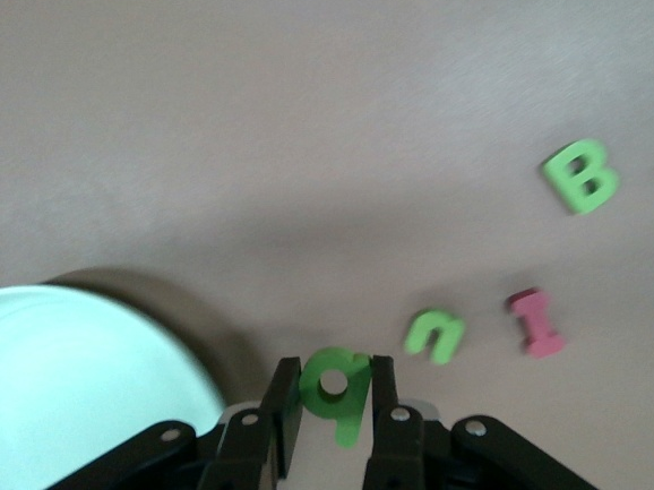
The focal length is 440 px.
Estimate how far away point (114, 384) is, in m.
0.238
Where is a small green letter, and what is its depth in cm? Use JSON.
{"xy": [577, 172], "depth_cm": 20.5}
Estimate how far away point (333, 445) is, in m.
0.240
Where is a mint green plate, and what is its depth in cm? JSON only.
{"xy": [92, 371], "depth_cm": 23.9}
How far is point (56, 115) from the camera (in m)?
0.229
